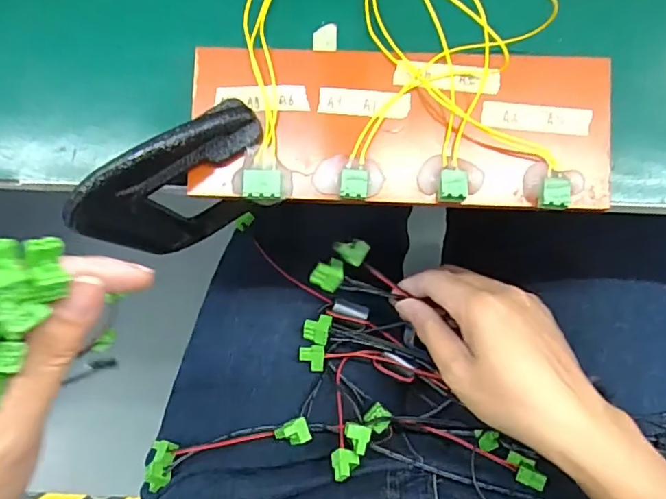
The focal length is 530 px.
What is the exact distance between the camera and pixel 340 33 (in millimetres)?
266

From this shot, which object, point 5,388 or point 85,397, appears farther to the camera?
point 85,397

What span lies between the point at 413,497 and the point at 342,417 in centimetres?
6.9

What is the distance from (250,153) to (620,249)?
31.9cm

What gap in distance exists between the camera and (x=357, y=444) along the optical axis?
0.347m

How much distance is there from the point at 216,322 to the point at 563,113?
0.283 meters

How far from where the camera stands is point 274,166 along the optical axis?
245mm

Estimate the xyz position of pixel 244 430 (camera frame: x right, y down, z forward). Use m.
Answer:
(-0.061, 0.125, 0.365)

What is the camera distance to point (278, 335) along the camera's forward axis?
387 millimetres

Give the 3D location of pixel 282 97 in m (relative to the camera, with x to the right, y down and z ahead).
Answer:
(-0.024, -0.072, 0.251)

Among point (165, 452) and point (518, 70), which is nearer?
point (518, 70)

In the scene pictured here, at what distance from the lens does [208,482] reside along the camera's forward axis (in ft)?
1.151

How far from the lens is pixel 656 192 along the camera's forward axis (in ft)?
0.837

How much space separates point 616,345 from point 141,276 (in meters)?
0.317

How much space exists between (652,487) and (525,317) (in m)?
0.106

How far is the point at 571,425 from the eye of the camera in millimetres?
283

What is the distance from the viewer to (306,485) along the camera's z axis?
0.348 m

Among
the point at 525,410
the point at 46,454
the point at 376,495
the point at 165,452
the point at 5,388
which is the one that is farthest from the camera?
the point at 46,454

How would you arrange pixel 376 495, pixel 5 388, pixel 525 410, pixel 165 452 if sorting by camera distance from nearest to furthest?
pixel 5 388 → pixel 525 410 → pixel 376 495 → pixel 165 452

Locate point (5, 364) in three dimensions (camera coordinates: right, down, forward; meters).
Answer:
(-0.112, 0.039, 0.179)

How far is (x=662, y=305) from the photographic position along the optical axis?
1.221ft

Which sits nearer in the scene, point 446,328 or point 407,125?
point 407,125

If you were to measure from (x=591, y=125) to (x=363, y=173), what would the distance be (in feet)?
0.361
